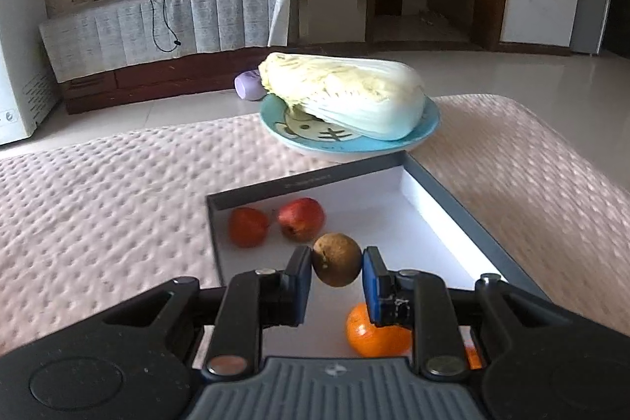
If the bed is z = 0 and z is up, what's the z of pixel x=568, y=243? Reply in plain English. Measured up from the bed, pixel x=568, y=243 is at 0.0 centimetres.
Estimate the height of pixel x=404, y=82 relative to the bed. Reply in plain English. Measured up from the bed, pixel x=404, y=82 is at 7.4 centimetres.
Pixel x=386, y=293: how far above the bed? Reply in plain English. Pixel x=386, y=293 is 12.0 centimetres above the bed.
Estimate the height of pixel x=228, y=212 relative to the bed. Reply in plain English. Pixel x=228, y=212 is 2.6 centimetres above the bed.
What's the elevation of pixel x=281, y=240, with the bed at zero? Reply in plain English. Relative to the bed, the height of pixel x=281, y=240 is 0.0 centimetres.
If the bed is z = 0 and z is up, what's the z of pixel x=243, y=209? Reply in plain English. Measured up from the bed, pixel x=243, y=209 is at 2.9 centimetres.
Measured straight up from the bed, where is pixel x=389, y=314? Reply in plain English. Pixel x=389, y=314 is 11.7 centimetres above the bed.
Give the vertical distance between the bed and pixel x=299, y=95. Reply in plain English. Measured up from the bed, pixel x=299, y=95 is at 4.6 centimetres.
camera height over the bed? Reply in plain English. The camera is 21.0 centimetres above the bed.
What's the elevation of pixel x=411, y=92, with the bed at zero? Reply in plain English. Measured up from the bed, pixel x=411, y=92 is at 6.5 centimetres.
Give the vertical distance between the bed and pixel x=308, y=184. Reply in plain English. Pixel x=308, y=184 is 3.1 centimetres above the bed.
